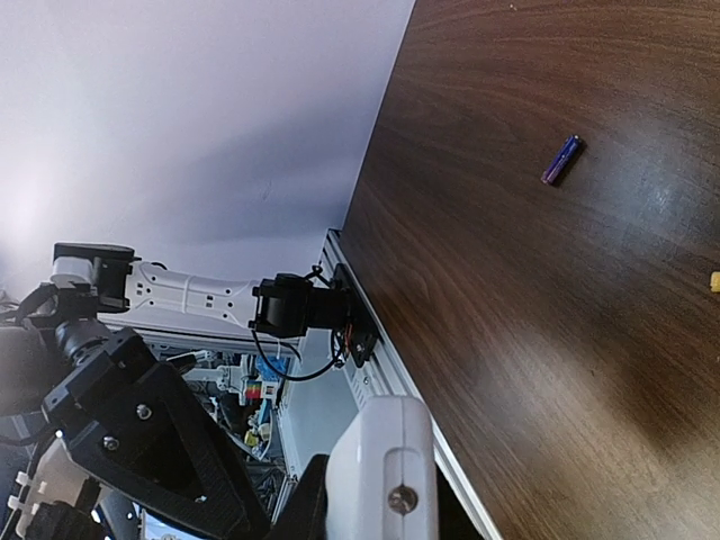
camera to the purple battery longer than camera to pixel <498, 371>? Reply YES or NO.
NO

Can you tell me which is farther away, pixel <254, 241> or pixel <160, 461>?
Pixel <254, 241>

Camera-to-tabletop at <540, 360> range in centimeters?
Approx. 25.5 centimetres

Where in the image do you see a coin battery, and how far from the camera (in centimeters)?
Not in this picture

